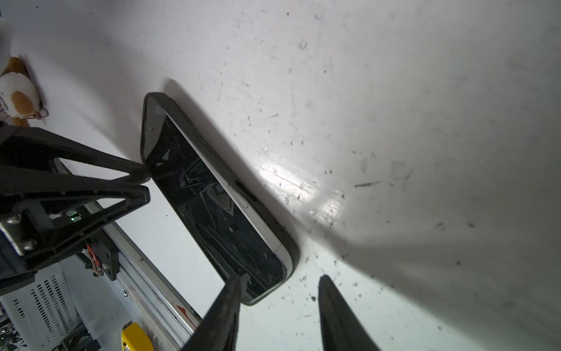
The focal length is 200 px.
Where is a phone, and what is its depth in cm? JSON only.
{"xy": [248, 247], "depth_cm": 12.9}
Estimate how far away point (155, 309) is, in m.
0.275
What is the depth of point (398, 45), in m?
0.071
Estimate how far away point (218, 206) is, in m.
0.134
